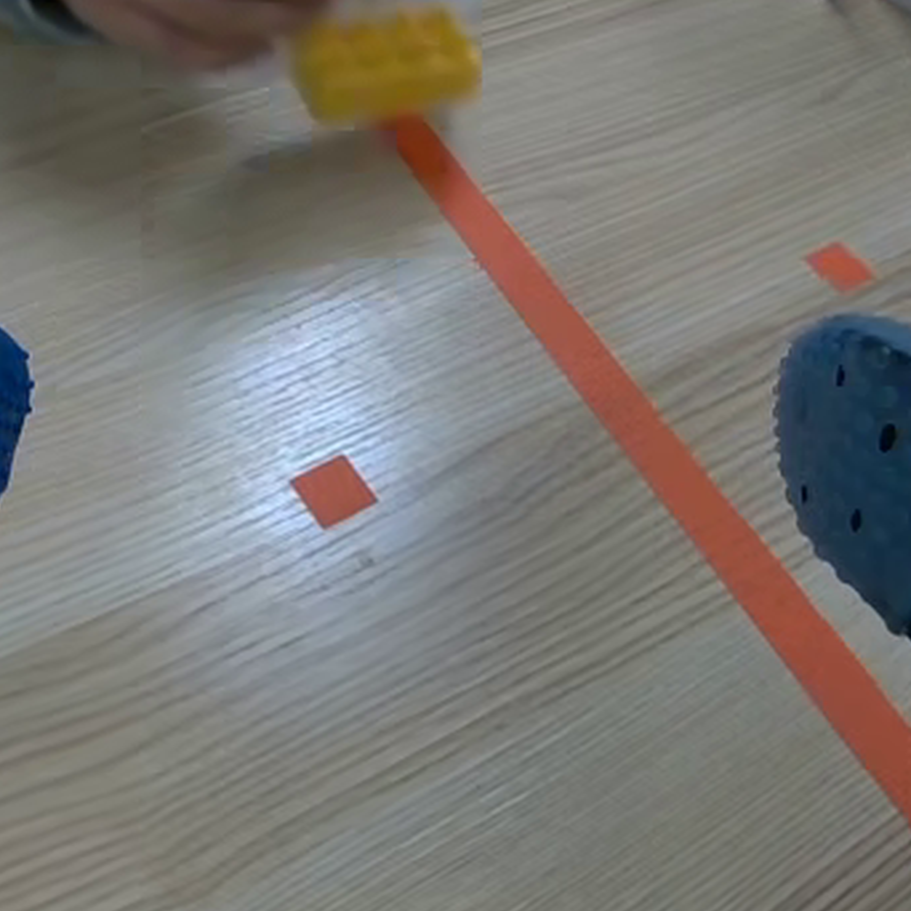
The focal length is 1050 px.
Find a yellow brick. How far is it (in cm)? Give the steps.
Position in the image: (403, 62)
Endpoints: (295, 79), (477, 55)
Apparent size = √((477 − 295)² + (79 − 55)²) = 184 px
Actual size ≈ 6.9 cm
Distance from the camera = focal length × actual size ÷ apparent size = 1050 × 6.9 ÷ 184 = 39.4 cm
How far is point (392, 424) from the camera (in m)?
0.342
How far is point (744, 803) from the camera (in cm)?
28.1
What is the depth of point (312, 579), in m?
0.311
